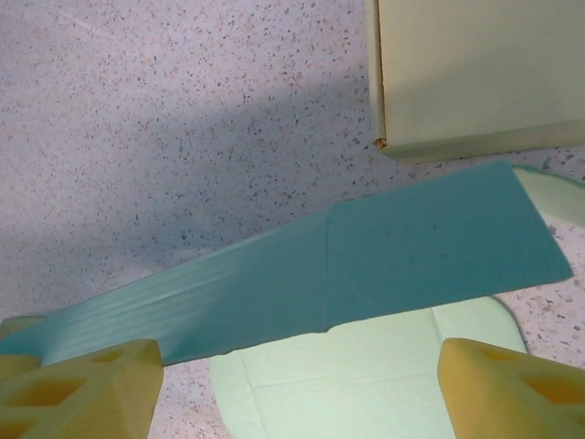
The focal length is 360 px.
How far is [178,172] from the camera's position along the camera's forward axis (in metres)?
0.300

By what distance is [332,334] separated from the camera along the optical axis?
9.22 inches

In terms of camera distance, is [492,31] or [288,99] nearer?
[492,31]

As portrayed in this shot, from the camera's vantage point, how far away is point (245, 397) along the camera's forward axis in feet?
0.916

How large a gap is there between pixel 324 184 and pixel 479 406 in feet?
0.558

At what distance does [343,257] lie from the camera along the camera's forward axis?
98 mm

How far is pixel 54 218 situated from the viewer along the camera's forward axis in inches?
16.38

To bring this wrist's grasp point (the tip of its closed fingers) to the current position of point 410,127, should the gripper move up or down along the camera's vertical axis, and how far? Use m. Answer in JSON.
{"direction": "up", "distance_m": 0.078}

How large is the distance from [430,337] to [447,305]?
22 mm

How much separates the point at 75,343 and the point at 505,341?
0.198 meters

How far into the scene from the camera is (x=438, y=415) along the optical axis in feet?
0.668

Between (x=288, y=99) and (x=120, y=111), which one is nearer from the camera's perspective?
(x=288, y=99)

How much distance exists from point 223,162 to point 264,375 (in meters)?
0.164

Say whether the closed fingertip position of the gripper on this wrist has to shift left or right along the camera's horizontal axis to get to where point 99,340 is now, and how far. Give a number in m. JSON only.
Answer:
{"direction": "left", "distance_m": 0.070}

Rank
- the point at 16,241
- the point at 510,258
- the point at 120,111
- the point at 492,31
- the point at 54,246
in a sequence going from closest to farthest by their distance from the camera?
the point at 510,258
the point at 492,31
the point at 120,111
the point at 54,246
the point at 16,241

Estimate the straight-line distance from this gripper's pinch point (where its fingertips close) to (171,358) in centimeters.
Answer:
3.8

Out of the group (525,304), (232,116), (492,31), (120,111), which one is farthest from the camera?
(120,111)

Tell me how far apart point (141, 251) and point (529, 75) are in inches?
12.51

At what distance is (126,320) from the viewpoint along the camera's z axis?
0.408 ft

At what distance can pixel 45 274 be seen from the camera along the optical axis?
0.438m

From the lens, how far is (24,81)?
0.430m

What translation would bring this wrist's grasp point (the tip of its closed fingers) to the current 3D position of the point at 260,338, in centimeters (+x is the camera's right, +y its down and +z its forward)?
(-1.0, -0.5, 0.0)

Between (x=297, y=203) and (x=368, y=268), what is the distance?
153 millimetres

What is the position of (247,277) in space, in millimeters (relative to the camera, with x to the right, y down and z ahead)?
(-14, 17, 110)

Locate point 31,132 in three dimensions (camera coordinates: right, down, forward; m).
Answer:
(-0.319, -0.111, 0.430)

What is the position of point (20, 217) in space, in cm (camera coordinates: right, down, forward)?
(-35.6, -0.8, 46.1)

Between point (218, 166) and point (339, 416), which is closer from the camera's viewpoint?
point (339, 416)
